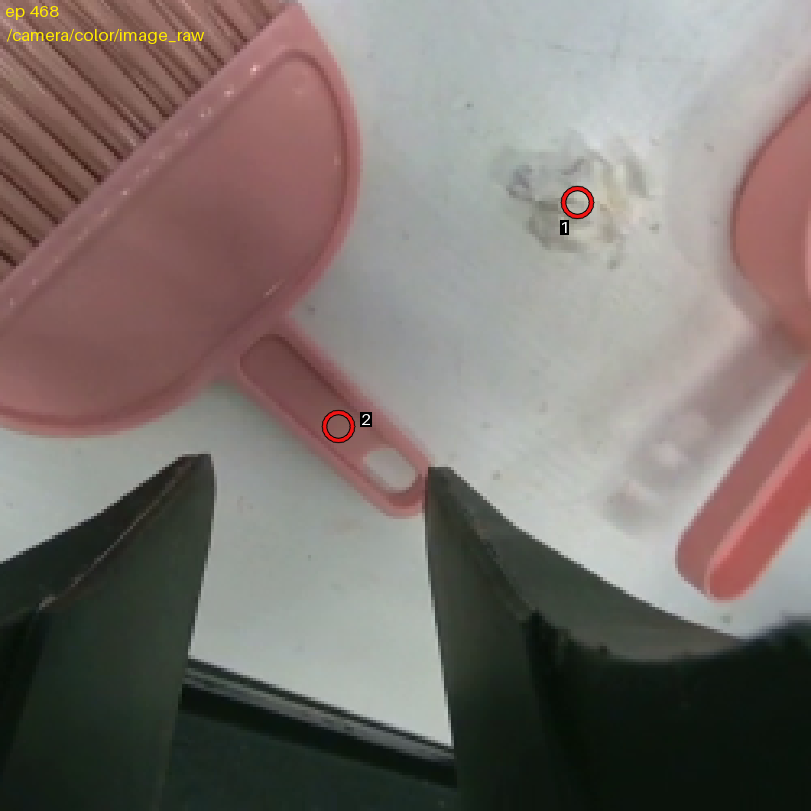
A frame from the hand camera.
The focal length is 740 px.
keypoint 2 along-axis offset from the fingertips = 4.1 cm
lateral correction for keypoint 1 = right
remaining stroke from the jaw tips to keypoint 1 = 7.0 cm
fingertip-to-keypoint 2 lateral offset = right 0.6 cm
